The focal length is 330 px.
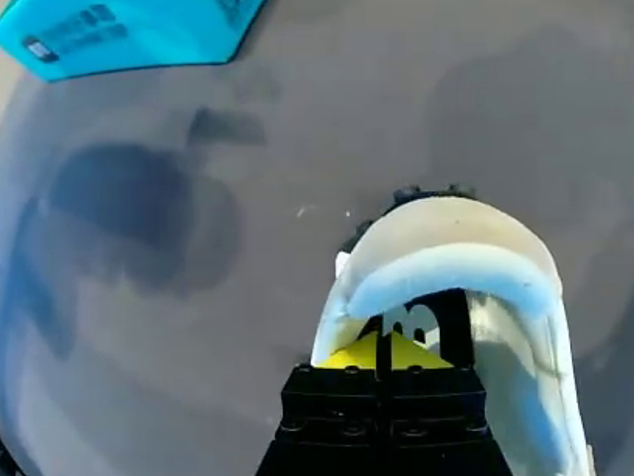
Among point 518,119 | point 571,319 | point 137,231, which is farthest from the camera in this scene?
point 137,231

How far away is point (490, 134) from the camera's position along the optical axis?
168 millimetres

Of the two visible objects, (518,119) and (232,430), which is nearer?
(518,119)

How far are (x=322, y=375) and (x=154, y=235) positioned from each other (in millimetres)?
180

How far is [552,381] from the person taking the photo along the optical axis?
0.073 meters

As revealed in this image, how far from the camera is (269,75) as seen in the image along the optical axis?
20.9 cm

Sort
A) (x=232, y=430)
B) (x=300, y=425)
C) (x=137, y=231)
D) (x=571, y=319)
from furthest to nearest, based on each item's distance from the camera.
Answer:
(x=137, y=231), (x=232, y=430), (x=571, y=319), (x=300, y=425)

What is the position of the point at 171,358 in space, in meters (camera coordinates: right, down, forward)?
(-0.103, 0.083, 0.201)

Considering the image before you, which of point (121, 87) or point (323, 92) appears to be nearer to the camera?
point (323, 92)

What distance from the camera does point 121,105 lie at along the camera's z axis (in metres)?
0.246

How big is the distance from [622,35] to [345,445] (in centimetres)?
34.3

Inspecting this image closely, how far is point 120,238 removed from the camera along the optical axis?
0.223 meters

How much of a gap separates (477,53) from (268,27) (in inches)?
6.29

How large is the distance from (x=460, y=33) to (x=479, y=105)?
0.204 ft

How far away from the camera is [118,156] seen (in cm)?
23.6

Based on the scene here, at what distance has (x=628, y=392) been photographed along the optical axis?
0.402 ft

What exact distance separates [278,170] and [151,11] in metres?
0.148

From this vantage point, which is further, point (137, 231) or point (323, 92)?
point (137, 231)

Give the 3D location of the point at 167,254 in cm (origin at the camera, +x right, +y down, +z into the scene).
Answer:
(-10.4, 1.2, 20.9)

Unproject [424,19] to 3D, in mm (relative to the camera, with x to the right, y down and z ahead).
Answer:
(71, -157, 188)

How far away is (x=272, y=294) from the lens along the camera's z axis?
0.615 ft

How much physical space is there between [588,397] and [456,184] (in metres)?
0.162

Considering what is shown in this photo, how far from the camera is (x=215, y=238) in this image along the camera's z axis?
201mm
